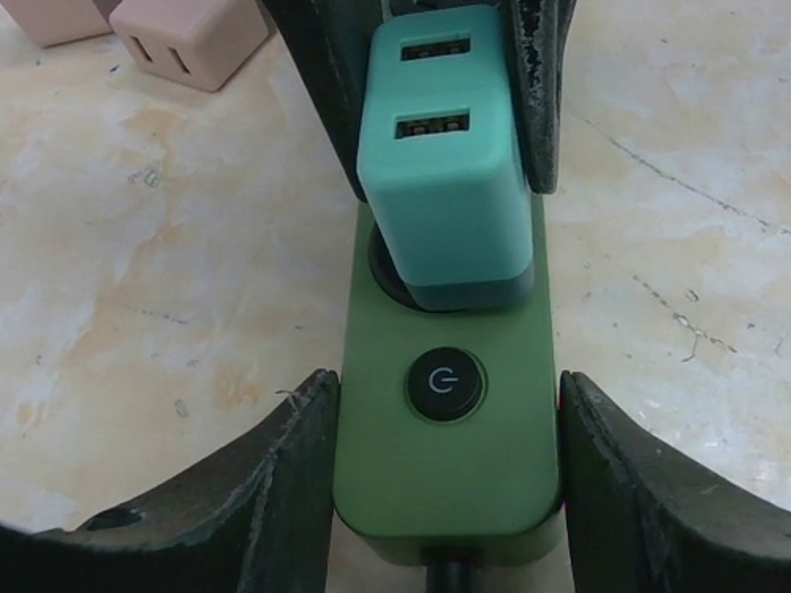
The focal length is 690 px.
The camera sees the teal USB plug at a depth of eleven centimetres.
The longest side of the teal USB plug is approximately six centimetres.
